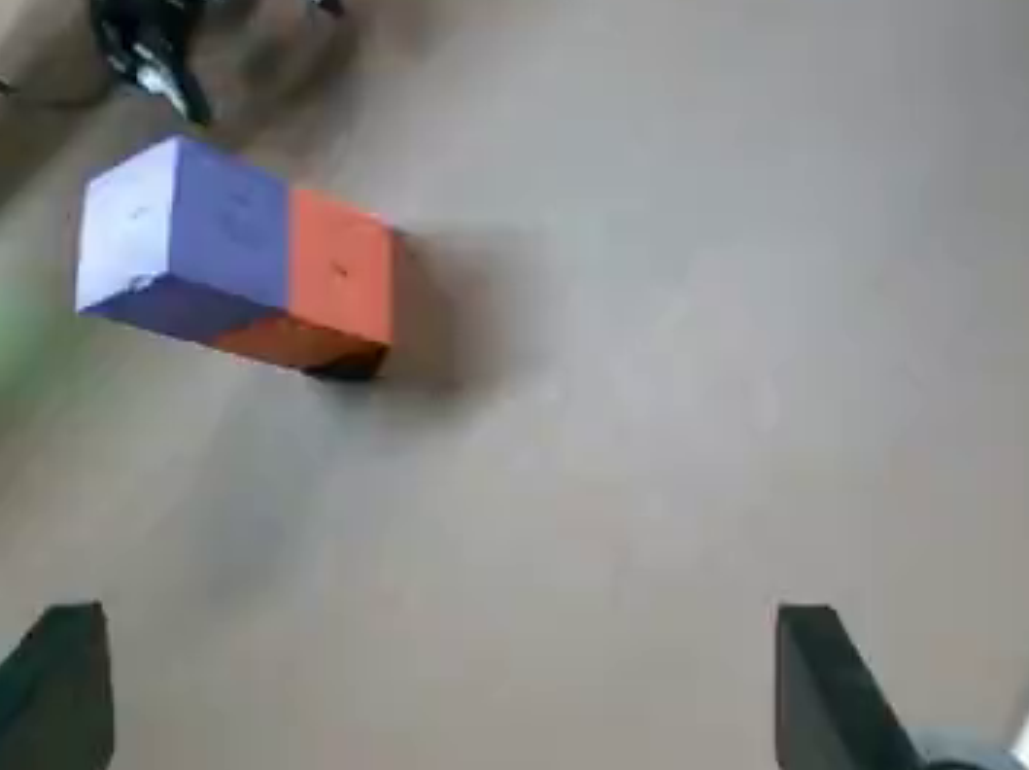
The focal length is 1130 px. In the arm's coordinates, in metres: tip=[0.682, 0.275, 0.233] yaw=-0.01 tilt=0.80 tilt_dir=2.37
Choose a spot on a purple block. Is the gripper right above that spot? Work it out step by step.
Purple block: pixel (182, 255)
Spot straight below the gripper: (968, 651)
Offset right in the picture ≈ -0.236 m
Offset up in the picture ≈ 0.145 m
Picture right, in the arm's axes = (cos(yaw), sin(yaw)) = (cos(-0.01), sin(-0.01)) = (1.000, -0.010)
Picture up, in the arm's axes = (-sin(yaw), cos(yaw)) = (0.010, 1.000)
Move = offset right · picture right + offset up · picture up = -0.236 · (1.000, -0.010) + 0.145 · (0.010, 1.000) = (-0.235, 0.147) m
New position = tip + move = (0.682, 0.275) + (-0.235, 0.147) = (0.447, 0.422) m
Length of the move = √((-0.235)² + 0.147²) = 0.277 m
Lined up (within 0.02 m)? 0.277 ≥ 0.02, so no
